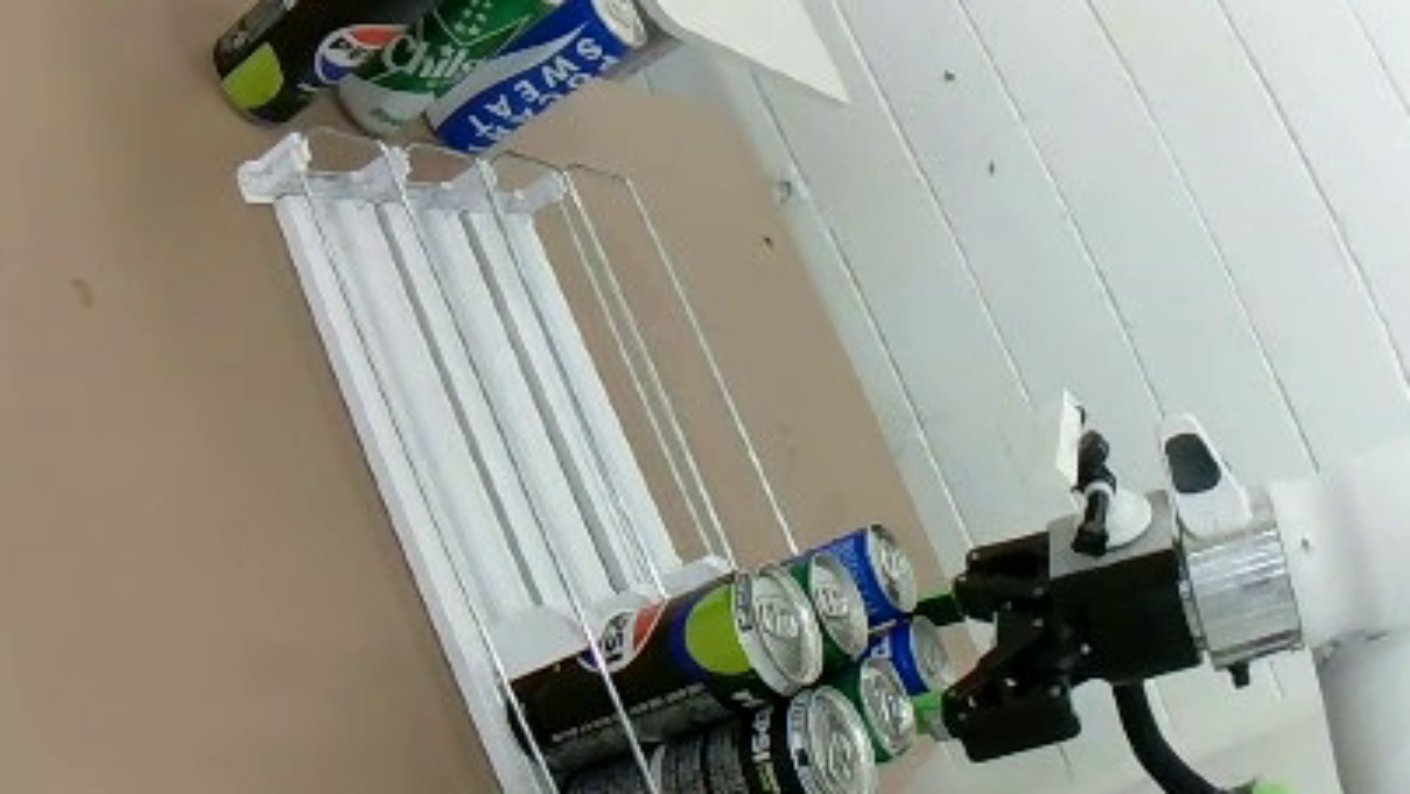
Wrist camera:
After rotating the image 180 degrees, would the dark-labelled can at pixel column 729, row 648 be shown higher than the blue-and-white can at pixel column 596, row 29?
=> Yes.
Suppose a haze effect is added that grows stronger toward the top of the picture; which of the blue-and-white can at pixel column 596, row 29 or the dark-labelled can at pixel column 729, row 648 looks hazier?
=> The blue-and-white can.
